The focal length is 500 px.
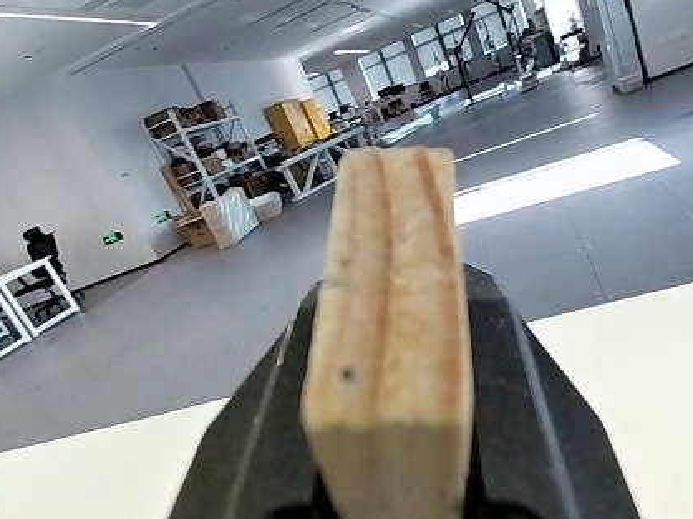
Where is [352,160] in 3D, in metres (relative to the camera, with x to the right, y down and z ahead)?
(0.001, -0.016, 0.079)

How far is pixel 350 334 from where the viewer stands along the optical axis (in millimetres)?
61

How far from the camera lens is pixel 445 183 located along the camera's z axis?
0.238 feet

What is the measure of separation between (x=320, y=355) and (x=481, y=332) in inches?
0.89

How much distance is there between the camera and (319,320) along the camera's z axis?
6.3 centimetres

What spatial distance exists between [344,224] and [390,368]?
2.2 cm

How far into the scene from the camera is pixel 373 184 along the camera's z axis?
0.074 metres

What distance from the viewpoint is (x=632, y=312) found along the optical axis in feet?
1.342

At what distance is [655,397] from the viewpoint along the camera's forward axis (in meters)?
0.321

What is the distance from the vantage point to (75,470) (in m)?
0.598

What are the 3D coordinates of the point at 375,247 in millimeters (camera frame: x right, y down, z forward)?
(4, -2, 67)

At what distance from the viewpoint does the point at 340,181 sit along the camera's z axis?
0.077 m

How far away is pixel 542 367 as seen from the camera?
6.5 cm

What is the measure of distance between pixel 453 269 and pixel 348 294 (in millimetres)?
14

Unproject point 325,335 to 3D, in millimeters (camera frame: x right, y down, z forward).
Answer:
(-2, 9, 62)
